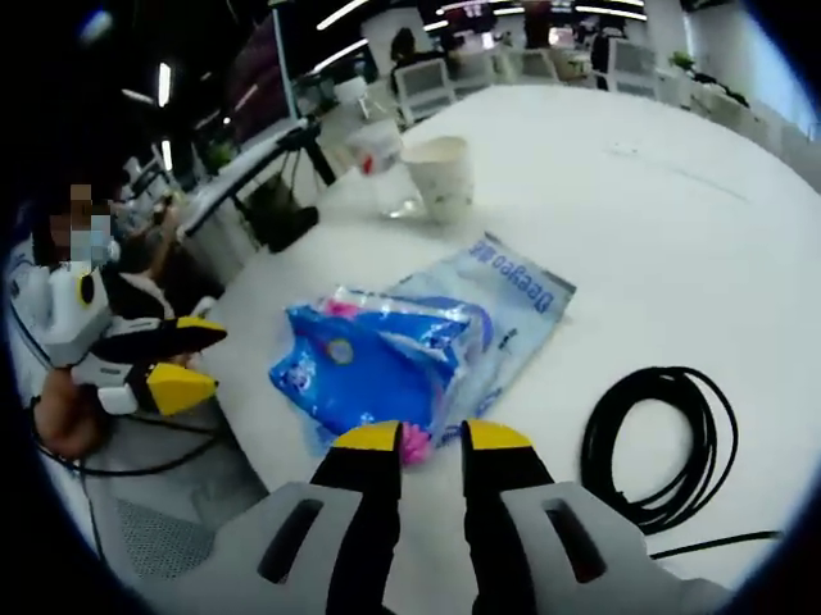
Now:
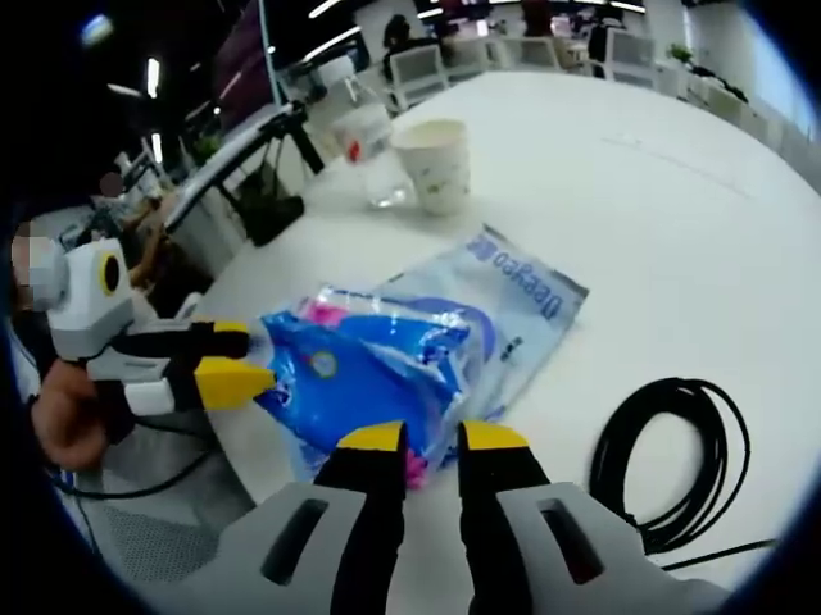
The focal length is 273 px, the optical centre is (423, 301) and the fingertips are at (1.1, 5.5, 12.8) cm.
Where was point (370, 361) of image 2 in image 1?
[383, 348]
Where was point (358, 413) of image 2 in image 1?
[371, 393]
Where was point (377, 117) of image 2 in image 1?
[389, 133]
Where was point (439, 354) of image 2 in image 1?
[443, 343]
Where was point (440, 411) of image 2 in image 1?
[444, 390]
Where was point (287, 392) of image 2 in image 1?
[306, 377]
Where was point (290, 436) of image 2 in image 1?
[306, 417]
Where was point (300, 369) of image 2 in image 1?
[319, 357]
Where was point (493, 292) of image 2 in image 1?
[491, 291]
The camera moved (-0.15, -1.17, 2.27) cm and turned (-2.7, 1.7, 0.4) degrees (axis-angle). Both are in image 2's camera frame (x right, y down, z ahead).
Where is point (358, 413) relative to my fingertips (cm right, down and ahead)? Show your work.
In image 1: (371, 393)
Lens distortion: too large to triangulate
Depth by eye ≈ 13.6 cm
Right of the camera ≈ -3.5 cm
Down from the camera ≈ 6.1 cm
Offset = (right, down, depth) − fingertips = (-3.5, 6.1, 13.6) − (1.1, 5.5, 12.8) = (-4.6, 0.6, 0.8) cm
Would closing now pinch that exact spot? maybe
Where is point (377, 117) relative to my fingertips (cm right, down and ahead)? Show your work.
In image 1: (389, 133)
Lens distortion: too large to triangulate
Depth by eye ≈ 21.6 cm
Right of the camera ≈ -4.4 cm
Down from the camera ≈ -17.7 cm
Offset = (right, down, depth) − fingertips = (-4.4, -17.7, 21.6) − (1.1, 5.5, 12.8) = (-5.5, -23.2, 8.8) cm
Would closing now pinch that exact spot? no
